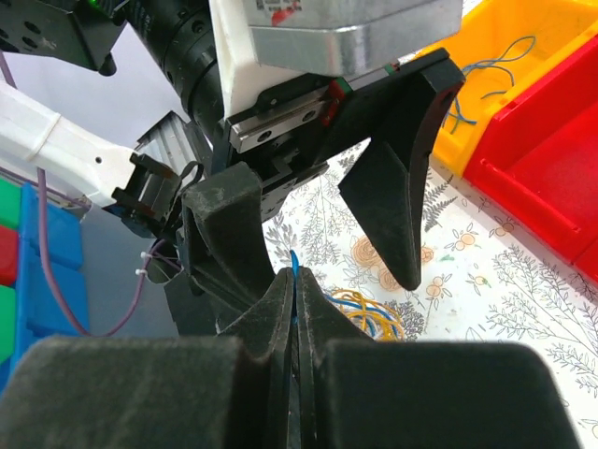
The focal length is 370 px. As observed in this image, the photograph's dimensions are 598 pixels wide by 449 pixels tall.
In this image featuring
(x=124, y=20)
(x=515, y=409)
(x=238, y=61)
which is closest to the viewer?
(x=515, y=409)

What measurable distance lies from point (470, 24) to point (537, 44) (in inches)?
3.13

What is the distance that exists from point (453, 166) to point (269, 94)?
29.0cm

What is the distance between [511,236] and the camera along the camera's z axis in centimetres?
33.9

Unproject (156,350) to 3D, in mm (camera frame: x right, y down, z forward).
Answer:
(-13, 11, 33)

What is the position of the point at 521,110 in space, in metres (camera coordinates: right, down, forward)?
(0.191, -0.101, 0.312)

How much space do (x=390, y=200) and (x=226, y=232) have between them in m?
0.10

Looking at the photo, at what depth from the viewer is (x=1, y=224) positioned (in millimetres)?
550

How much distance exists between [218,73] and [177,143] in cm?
57.0

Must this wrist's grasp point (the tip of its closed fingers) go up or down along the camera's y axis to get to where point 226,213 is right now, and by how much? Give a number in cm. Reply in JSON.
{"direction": "up", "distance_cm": 2.4}

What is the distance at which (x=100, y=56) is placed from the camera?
182 millimetres

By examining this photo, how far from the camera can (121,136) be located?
2.362 feet

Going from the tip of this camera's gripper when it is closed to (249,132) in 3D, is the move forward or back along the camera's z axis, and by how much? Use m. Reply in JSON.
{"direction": "back", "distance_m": 0.026}

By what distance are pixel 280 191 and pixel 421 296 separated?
0.765ft

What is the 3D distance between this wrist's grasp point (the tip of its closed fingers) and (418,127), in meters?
0.08

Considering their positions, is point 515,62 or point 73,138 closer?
point 73,138

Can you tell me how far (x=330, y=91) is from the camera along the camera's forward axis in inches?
5.20

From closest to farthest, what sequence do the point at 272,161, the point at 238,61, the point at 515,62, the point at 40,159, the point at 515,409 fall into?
the point at 515,409
the point at 238,61
the point at 272,161
the point at 40,159
the point at 515,62

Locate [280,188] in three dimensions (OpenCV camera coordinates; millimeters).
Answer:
(-9, -19, 170)

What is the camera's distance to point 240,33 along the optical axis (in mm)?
106

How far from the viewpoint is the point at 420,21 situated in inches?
3.26

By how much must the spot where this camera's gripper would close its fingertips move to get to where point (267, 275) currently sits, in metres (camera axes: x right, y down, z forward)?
(-0.012, 0.000, 0.003)

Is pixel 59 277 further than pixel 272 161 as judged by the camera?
Yes

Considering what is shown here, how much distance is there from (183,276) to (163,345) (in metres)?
0.51

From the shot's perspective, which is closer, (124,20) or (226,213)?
(226,213)

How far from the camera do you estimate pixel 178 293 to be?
0.51 m

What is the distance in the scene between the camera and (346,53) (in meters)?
0.08
